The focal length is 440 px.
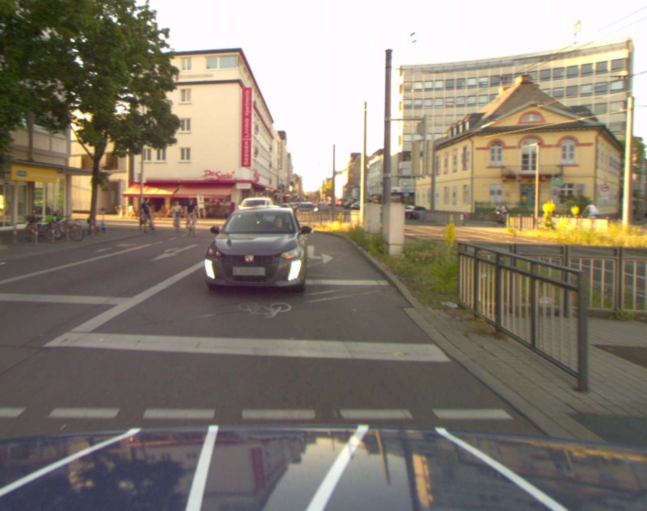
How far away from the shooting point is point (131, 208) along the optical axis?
132 ft

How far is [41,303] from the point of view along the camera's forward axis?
265 inches

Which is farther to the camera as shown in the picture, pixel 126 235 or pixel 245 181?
pixel 245 181

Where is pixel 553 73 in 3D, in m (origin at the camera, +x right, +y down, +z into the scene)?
(35.87, -30.27, 81.25)

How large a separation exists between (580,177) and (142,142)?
42664 millimetres

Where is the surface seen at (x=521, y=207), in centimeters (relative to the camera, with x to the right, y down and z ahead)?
(1593, -435, 4294)

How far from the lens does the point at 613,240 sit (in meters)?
21.3

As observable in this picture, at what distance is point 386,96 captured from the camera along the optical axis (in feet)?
47.8

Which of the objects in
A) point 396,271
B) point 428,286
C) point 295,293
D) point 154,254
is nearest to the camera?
point 295,293

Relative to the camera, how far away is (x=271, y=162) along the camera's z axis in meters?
75.5

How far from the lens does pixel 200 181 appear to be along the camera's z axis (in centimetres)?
3866

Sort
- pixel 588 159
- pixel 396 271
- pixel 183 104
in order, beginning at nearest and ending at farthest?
pixel 396 271 < pixel 183 104 < pixel 588 159

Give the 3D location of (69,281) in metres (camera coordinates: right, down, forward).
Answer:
(-5.56, 0.63, 8.75)

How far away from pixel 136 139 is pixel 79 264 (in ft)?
28.5

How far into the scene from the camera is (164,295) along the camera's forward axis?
303 inches

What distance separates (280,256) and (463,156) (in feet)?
162

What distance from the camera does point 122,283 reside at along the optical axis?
8.69 m

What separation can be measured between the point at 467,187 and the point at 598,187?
10.9m

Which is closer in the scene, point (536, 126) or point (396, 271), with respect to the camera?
point (396, 271)

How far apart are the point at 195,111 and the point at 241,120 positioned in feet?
15.0

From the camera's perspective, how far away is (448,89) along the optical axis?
8500 cm

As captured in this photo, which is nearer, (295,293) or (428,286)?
(295,293)

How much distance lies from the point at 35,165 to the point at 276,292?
15.2 m
